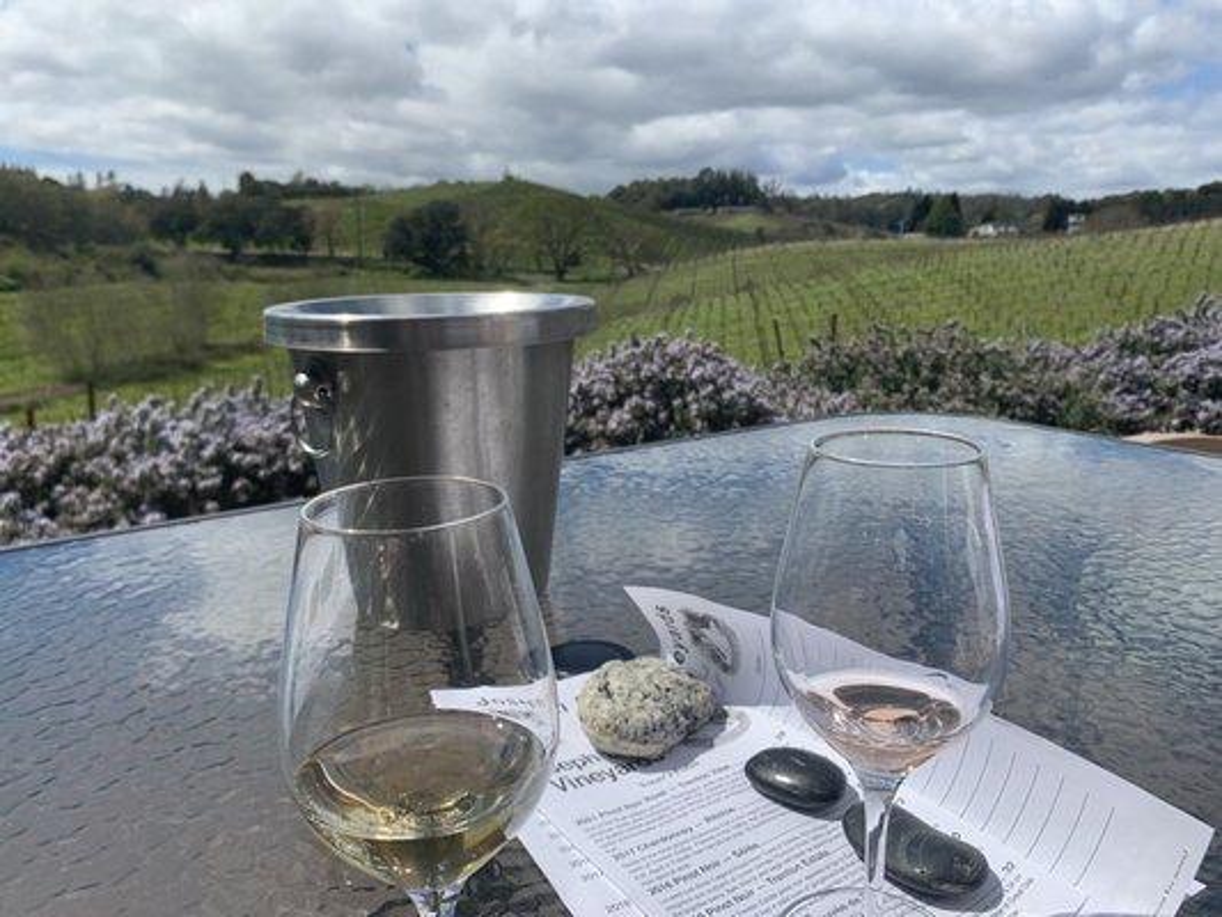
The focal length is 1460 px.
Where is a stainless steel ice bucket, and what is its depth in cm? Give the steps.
Pixel: (439, 390)
Endpoints: (267, 340), (562, 422)
Size in the image = √((562 − 267)² + (422 − 340)²) = 306 px
Actual size ≈ 18.2 cm
Depth = focal length × actual size ÷ size in the image = 1460 × 18.2 ÷ 306 = 86.8 cm
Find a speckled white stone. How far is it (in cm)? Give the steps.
Pixel: (643, 707)
Endpoints: (578, 714), (716, 702)
Size in the image = √((716 − 578)² + (714 − 702)²) = 139 px
Actual size ≈ 7.5 cm
Depth = focal length × actual size ÷ size in the image = 1460 × 7.5 ÷ 139 = 78.8 cm
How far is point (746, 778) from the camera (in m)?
0.771
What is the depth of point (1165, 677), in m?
0.843
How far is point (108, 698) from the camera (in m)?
0.843
